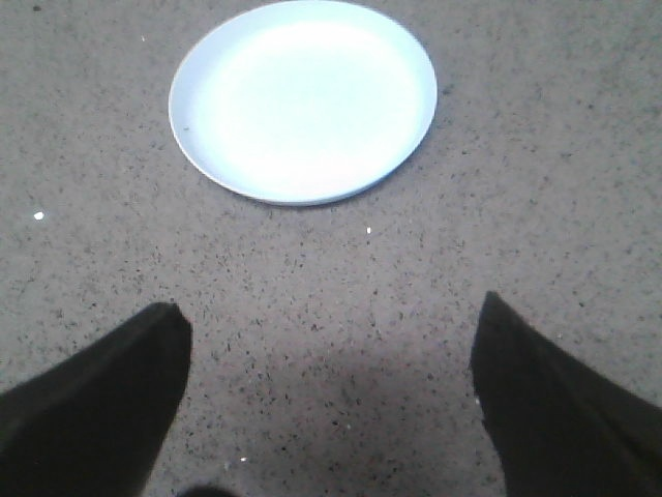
The distance between the lens and pixel (537, 417) is 8.5 centimeters.
In this image, the depth of pixel (78, 232) is roughly 32.9 centimeters.
Comparing how far pixel (486, 442) and pixel (435, 295) are from the camera, the farther is pixel (435, 295).
Depth-wise, pixel (412, 60) exceeds pixel (266, 358) by 8.5 centimeters.
From the viewpoint of this photo, pixel (42, 116) is 38.1 centimeters away.
The real-world distance between pixel (266, 358) and pixel (486, 442) is approximately 12.1 centimeters.
The estimated distance from pixel (537, 417) to pixel (42, 116) is 40.3 centimeters.
